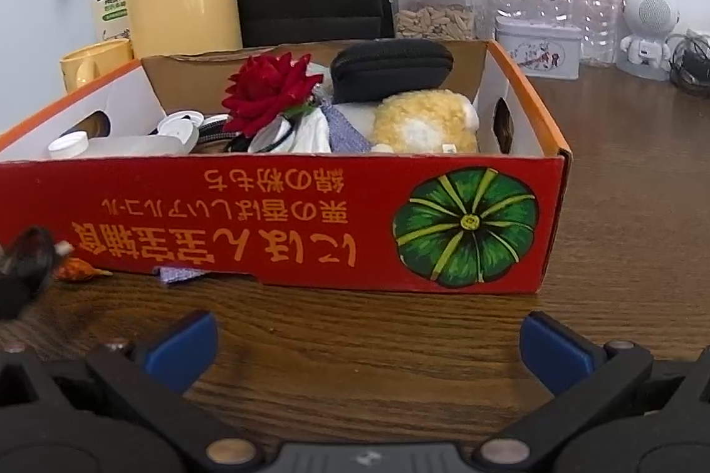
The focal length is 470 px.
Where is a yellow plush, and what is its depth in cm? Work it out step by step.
Position in the image: (430, 121)
Endpoints: (374, 121), (478, 121)
Span in the image = 478 - 374 = 104 px
Physical span ~ 5.2 cm
Distance = focal length * physical span / span in the image = 470 * 5.2 / 104 = 23.5 cm
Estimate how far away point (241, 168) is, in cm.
18.0
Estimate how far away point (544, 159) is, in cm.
16.6
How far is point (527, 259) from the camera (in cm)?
19.0
